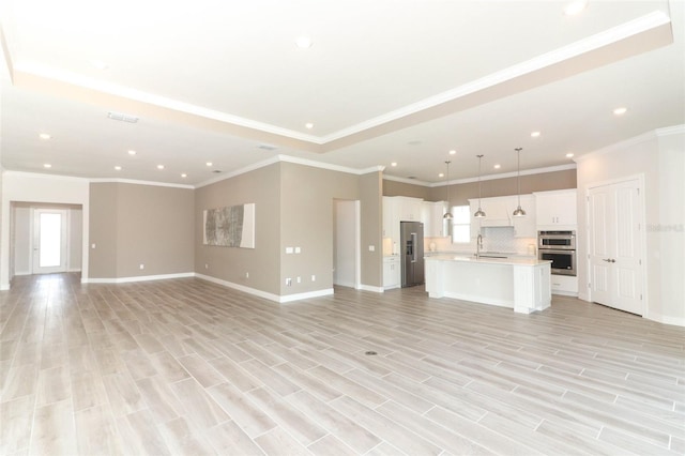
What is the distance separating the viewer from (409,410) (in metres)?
2.55

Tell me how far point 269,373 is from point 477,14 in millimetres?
3849

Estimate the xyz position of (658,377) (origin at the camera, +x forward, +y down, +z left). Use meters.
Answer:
(3.13, 1.45, -3.07)

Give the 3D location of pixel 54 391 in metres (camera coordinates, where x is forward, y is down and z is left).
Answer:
(2.89, 1.46, 2.59)

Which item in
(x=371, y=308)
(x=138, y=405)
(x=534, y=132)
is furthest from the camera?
(x=371, y=308)

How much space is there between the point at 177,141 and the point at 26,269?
10039mm

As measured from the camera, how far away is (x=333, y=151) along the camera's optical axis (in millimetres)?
6230

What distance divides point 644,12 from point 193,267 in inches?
446

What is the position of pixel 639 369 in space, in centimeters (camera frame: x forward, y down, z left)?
(329, 145, -304)

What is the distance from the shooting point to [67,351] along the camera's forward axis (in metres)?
3.86

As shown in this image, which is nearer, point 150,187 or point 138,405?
point 138,405

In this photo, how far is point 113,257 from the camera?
30.4 ft

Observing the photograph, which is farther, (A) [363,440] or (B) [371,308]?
(B) [371,308]

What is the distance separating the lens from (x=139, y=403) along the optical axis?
105 inches

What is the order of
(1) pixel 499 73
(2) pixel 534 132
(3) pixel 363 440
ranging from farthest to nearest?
(2) pixel 534 132 → (1) pixel 499 73 → (3) pixel 363 440

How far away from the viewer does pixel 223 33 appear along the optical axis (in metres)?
3.00

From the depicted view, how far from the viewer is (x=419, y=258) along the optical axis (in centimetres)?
888

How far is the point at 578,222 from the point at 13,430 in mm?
8842

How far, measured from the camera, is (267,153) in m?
6.41

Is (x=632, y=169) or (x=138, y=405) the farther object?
(x=632, y=169)

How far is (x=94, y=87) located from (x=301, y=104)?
2.55m

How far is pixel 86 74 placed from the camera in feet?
12.4

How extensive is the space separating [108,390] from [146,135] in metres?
3.89
